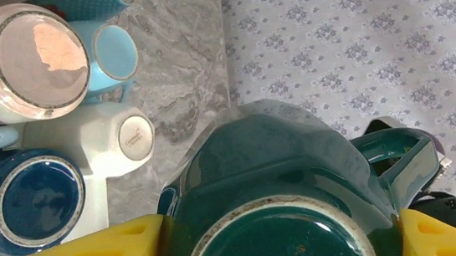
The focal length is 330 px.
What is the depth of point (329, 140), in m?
0.091
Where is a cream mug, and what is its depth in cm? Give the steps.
Position in the image: (43, 55)
Edges: (44, 9), (44, 118)
Size in the image = 118 - 9 = 109 px
True size ~ 8.1 cm
Depth = focal length * true size / size in the image = 330 * 8.1 / 109 = 24.5 cm
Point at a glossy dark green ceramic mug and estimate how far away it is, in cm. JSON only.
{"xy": [283, 207], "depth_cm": 7.2}
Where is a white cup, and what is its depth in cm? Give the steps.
Position in the image: (106, 137)
Edges: (87, 104), (87, 175)
Size in the image = 175 - 104 = 71 px
True size ~ 6.8 cm
Depth = focal length * true size / size in the image = 330 * 6.8 / 71 = 31.6 cm
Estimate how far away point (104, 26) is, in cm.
30.8
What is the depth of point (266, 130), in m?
0.092
